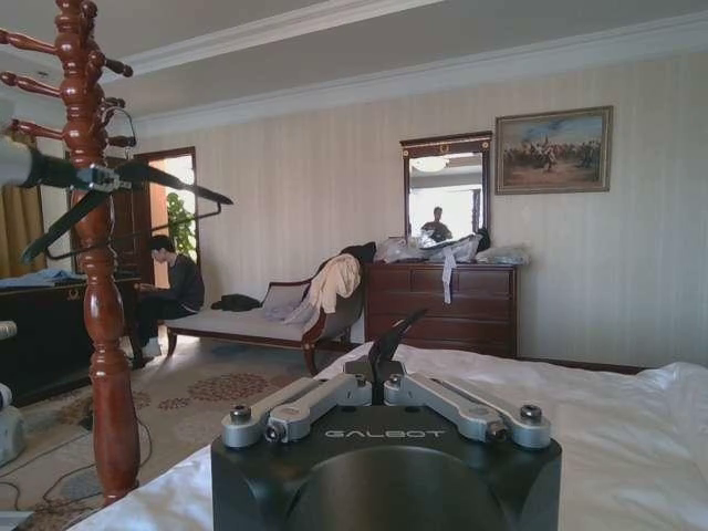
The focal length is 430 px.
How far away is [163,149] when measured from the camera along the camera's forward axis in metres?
4.988

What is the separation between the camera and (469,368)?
1576 millimetres

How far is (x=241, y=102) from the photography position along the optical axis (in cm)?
446.8

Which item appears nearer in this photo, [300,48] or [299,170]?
[300,48]

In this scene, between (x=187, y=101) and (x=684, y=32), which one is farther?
(x=187, y=101)

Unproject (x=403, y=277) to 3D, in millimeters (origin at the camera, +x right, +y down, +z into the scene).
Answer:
(420, 66, 3374)

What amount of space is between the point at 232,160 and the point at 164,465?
3.248 meters

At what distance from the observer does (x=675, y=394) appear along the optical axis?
1.296 m

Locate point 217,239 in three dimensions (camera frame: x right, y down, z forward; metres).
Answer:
(-1.446, -0.321, 4.751)

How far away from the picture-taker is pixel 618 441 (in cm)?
101.9

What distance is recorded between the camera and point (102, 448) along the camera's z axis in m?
0.991

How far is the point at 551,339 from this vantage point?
135.06 inches

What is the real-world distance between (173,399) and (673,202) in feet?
12.401

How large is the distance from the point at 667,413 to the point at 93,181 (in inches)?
58.71

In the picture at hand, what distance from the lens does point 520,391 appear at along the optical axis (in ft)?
4.491

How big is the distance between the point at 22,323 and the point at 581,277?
13.271 ft

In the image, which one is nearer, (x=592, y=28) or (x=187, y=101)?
(x=592, y=28)

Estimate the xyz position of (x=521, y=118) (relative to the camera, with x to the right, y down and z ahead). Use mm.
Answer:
(1353, -1177, 3378)

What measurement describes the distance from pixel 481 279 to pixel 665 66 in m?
1.940

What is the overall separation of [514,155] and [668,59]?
114.8 centimetres

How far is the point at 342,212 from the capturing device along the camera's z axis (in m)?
4.100
